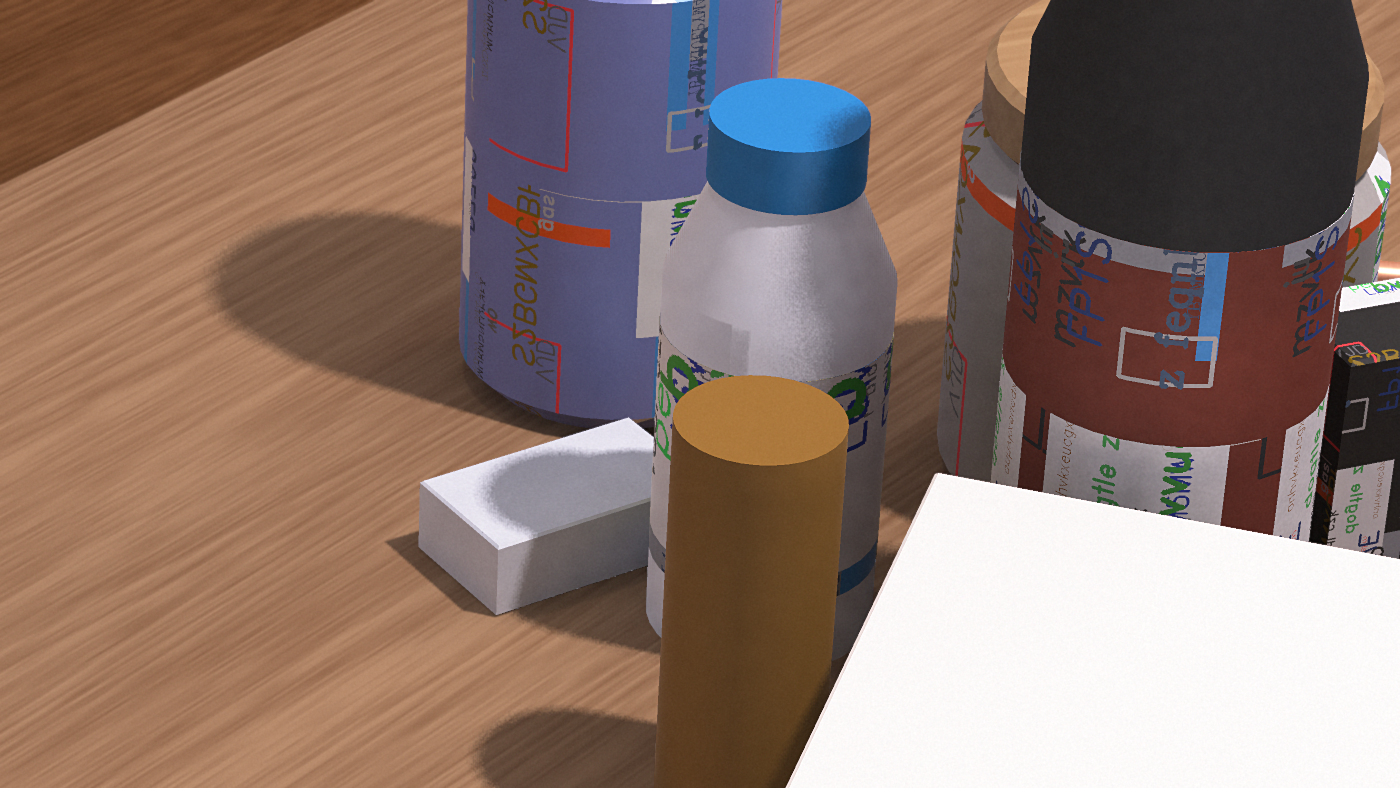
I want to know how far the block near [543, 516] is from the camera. 94.1 centimeters
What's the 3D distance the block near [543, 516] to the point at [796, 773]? 17.7 centimeters
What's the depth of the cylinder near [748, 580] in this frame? 85.2 centimeters
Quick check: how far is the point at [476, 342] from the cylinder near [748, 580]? 16.7 centimeters
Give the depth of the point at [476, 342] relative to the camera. 100.4 centimeters
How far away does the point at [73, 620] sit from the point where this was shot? 93.1 centimeters
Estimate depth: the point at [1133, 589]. 82.7 centimeters
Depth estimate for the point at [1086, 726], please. 79.0 centimeters
